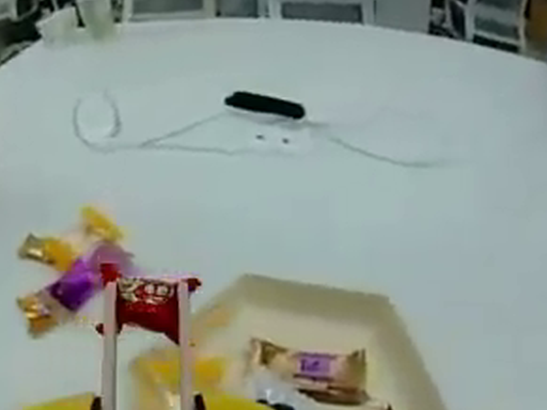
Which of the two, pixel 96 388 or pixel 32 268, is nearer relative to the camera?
pixel 96 388

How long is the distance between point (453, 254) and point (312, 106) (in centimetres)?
30.5

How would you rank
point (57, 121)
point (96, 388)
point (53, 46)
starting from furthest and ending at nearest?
point (53, 46)
point (57, 121)
point (96, 388)

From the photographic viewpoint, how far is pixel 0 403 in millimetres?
222

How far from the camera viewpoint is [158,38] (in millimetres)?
827

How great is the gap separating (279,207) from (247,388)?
20.3 centimetres

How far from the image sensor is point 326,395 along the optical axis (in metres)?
0.244

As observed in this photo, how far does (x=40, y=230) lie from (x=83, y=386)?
7.70 inches

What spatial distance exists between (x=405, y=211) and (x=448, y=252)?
0.067m

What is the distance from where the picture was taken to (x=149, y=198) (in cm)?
41.0

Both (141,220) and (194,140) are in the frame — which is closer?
(141,220)

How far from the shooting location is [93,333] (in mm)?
282

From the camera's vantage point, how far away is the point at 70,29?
85.5 cm

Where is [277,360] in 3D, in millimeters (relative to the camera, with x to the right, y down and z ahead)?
(7, 104, 259)

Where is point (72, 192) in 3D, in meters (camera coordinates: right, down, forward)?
(-0.228, -0.015, 0.412)

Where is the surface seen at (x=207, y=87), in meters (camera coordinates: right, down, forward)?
(-0.099, -0.189, 0.616)

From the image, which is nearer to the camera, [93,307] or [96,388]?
[96,388]

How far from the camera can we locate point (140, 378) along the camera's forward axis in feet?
0.767

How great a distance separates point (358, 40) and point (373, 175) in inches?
19.47

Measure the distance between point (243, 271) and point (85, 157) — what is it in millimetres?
276

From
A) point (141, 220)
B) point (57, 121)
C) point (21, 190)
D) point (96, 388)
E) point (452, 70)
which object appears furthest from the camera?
point (452, 70)

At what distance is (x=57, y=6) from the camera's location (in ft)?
9.377

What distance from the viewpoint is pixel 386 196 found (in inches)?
16.83
